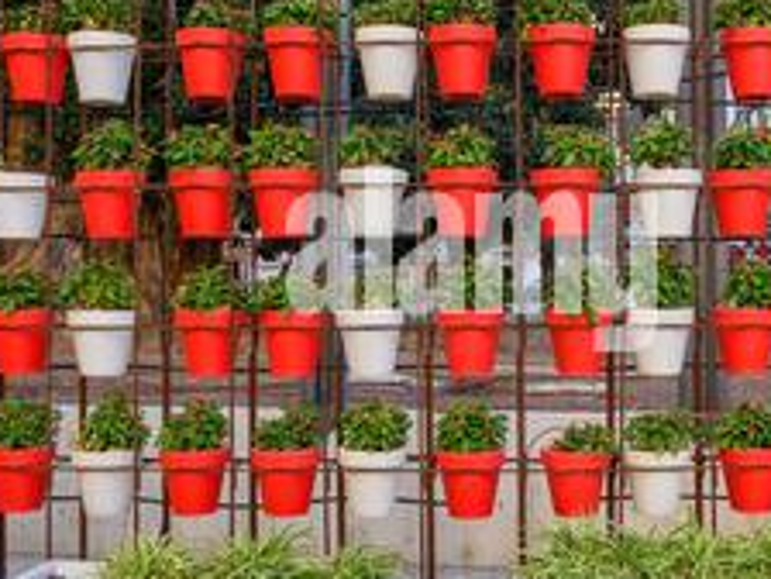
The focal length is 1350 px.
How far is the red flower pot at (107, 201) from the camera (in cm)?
536.9
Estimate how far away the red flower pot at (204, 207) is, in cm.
531.6
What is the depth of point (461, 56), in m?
5.289
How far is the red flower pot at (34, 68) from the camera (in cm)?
546.5
